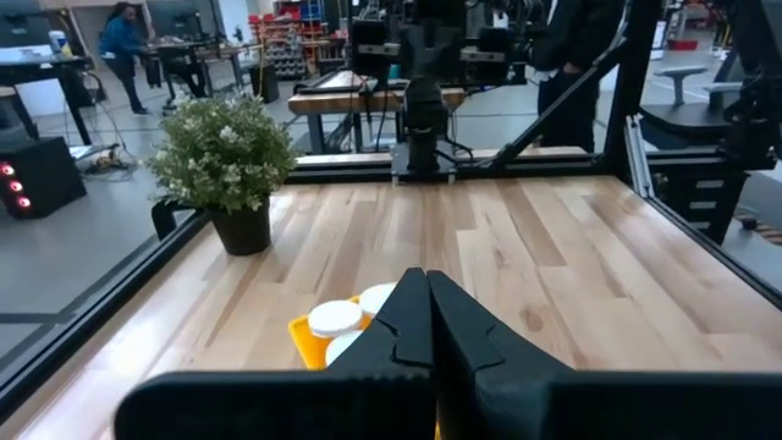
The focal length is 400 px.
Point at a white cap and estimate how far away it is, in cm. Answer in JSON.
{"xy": [335, 317], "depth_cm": 32.0}
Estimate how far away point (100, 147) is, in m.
3.637
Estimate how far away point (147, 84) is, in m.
4.565
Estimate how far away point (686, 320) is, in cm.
38.8
